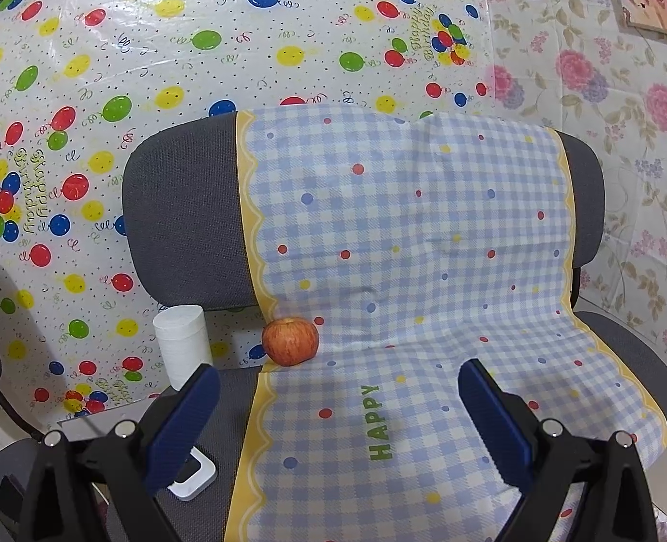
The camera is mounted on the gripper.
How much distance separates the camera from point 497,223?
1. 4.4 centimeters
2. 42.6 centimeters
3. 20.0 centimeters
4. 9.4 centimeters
2.
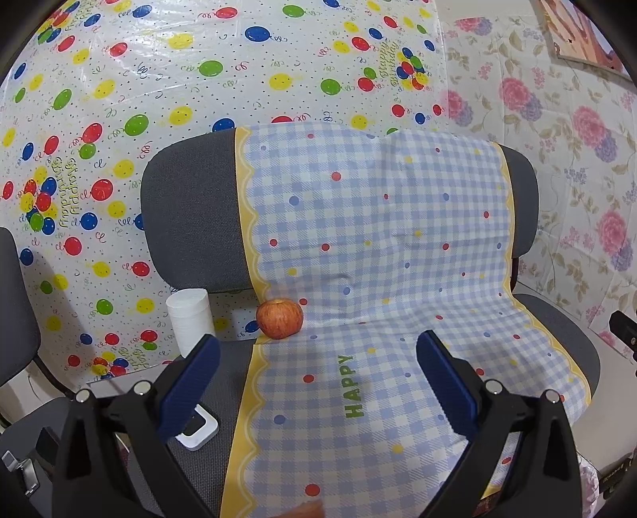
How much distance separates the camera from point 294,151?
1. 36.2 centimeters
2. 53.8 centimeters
1.
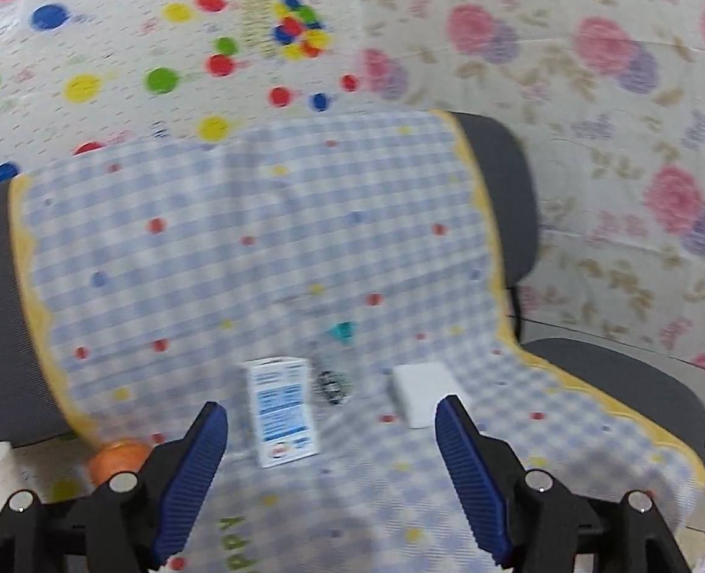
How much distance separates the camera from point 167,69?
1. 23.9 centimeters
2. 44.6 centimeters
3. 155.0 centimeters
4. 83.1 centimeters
2.
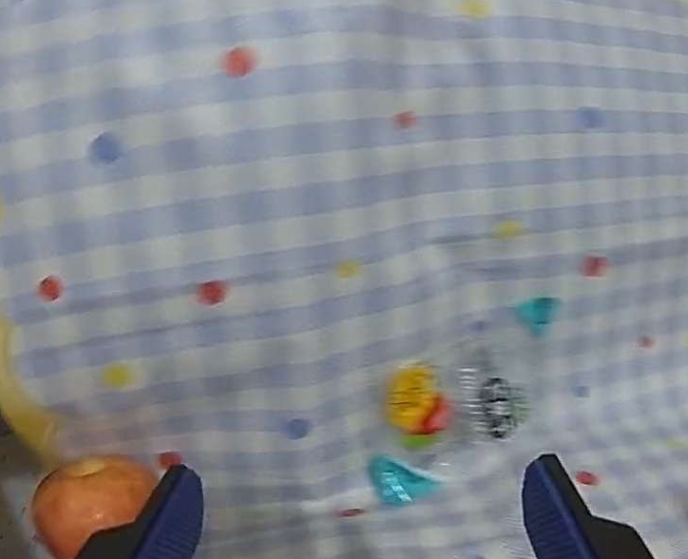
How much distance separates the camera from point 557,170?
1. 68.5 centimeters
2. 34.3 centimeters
2.
